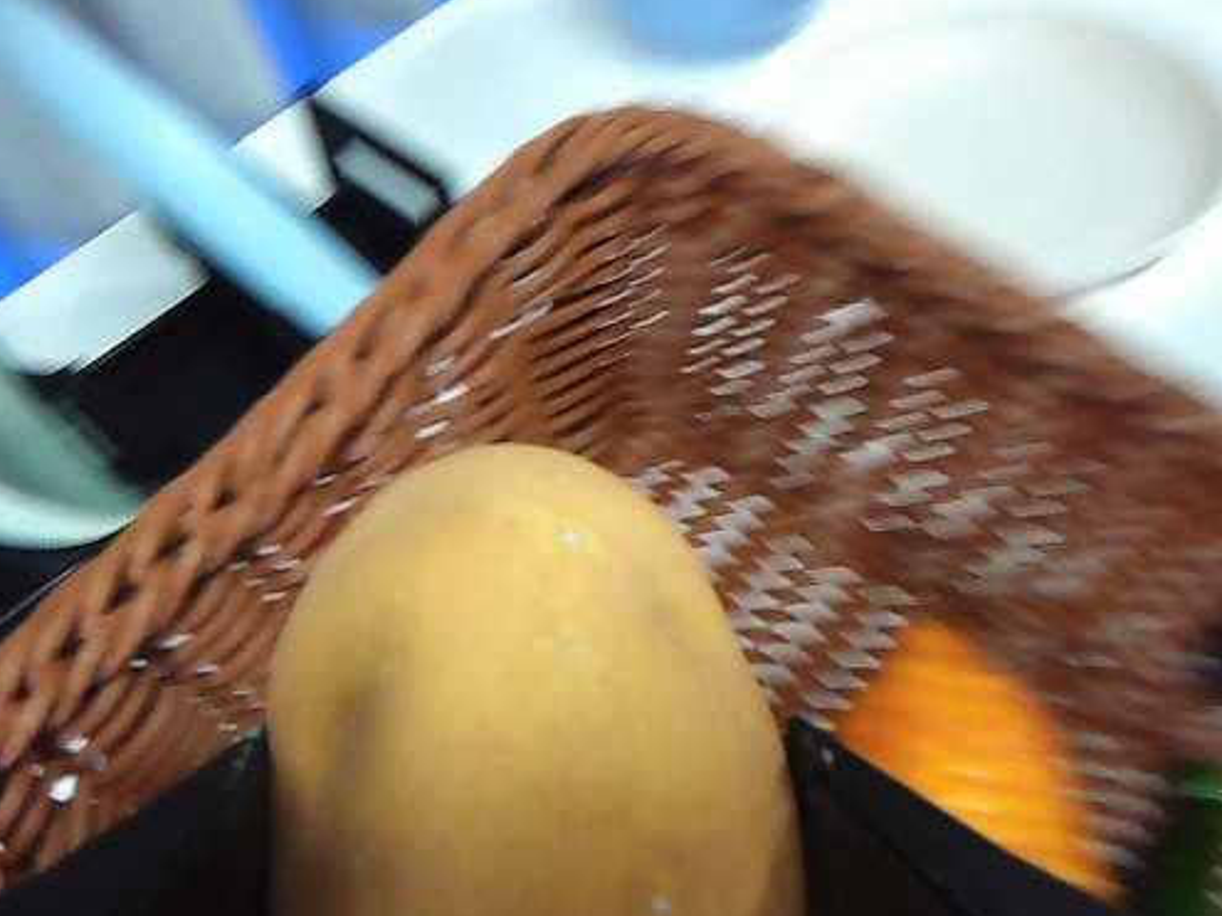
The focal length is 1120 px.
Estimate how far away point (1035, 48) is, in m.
0.560
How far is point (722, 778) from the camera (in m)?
0.107
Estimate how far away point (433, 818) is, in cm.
10.0
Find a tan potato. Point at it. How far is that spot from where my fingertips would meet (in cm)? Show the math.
Where the fingertips would meet: at (531, 761), depth ≈ 13.3 cm
Tan potato: at (524, 793), depth ≈ 9.9 cm
Ahead = object depth - fingertip depth = 9.9 - 13.3 = -3.4 cm
Right of the fingertips ≈ -0.1 cm
Down from the fingertips ≈ -0.4 cm
Straight-line distance = √(ahead² + right² + down²) = √((-3.4)² + (-0.1)² + (-0.4)²) = 3.4 cm
